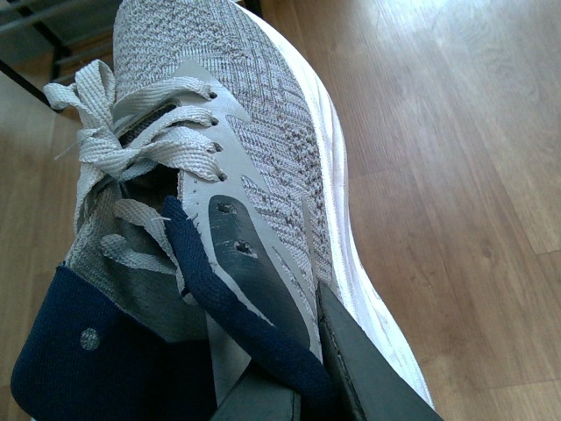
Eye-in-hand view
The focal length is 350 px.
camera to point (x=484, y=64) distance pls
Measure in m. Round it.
0.63 m
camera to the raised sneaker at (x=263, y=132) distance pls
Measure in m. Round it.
0.12 m
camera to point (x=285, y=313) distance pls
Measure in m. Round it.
0.07 m
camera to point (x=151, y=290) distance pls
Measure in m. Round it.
0.10 m
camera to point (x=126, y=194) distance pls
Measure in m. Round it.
0.10 m
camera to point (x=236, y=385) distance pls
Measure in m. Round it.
0.06 m
